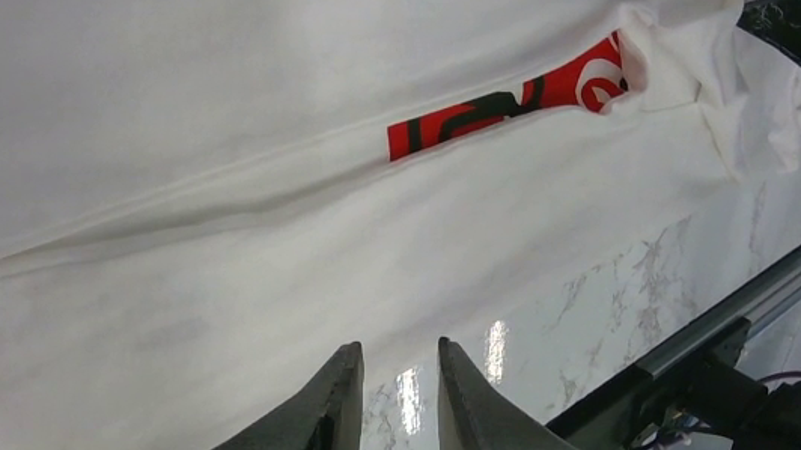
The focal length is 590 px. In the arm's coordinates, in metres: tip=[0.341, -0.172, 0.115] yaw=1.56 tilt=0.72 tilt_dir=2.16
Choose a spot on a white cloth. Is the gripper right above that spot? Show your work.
White cloth: pixel (169, 88)
Spot straight below the gripper: (235, 219)
Gap right in the picture ≈ -0.017 m
Gap up in the picture ≈ 0.051 m
Picture right, in the arm's axes = (cos(yaw), sin(yaw)) = (cos(1.56), sin(1.56)) = (0.011, 1.000)
Picture up, in the arm's axes = (-sin(yaw), cos(yaw)) = (-1.000, 0.011)
Move = gap right · picture right + gap up · picture up = -0.017 · (0.011, 1.000) + 0.051 · (-1.000, 0.011) = (-0.051, -0.016) m
Goal = tip + move = (0.341, -0.172) + (-0.051, -0.016) = (0.290, -0.188) m
Length of the move = √((-0.051)² + (-0.016)²) = 0.053 m
Lined up (within 0.02 m)? 0.053 ≥ 0.02, so no
